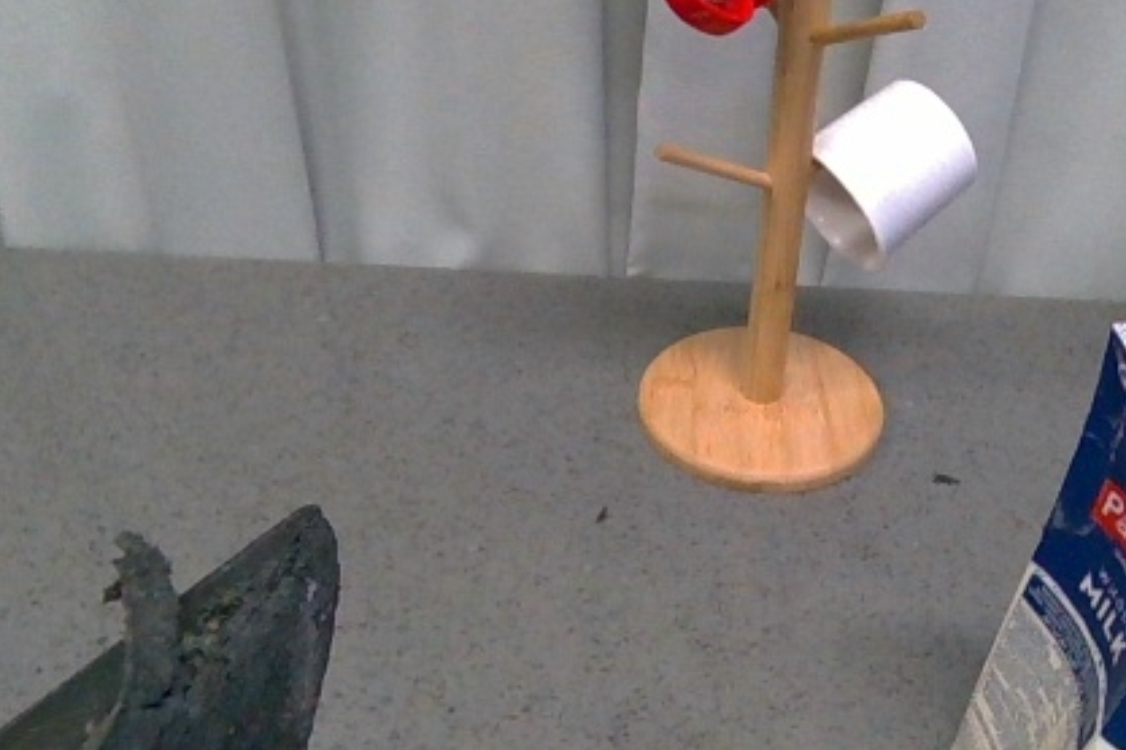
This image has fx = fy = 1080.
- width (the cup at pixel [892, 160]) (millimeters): 86
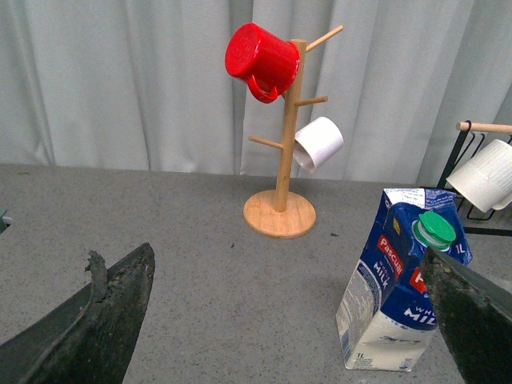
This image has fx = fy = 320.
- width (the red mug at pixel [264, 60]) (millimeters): 92
